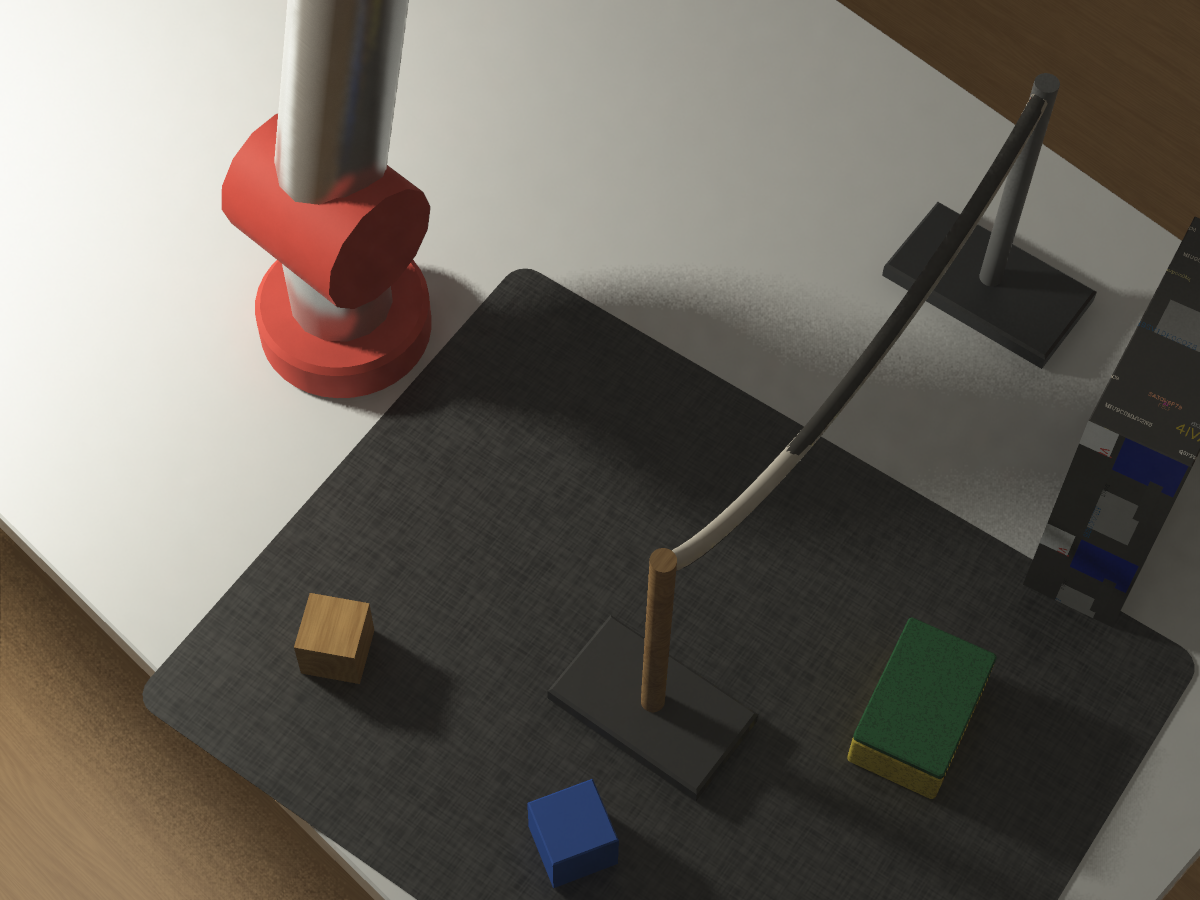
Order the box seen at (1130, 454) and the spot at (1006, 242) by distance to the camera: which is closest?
the box seen at (1130, 454)
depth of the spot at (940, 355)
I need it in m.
1.41 meters
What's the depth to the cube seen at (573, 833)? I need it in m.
1.20 meters
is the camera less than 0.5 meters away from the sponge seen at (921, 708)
nope
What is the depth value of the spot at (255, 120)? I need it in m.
1.51 meters
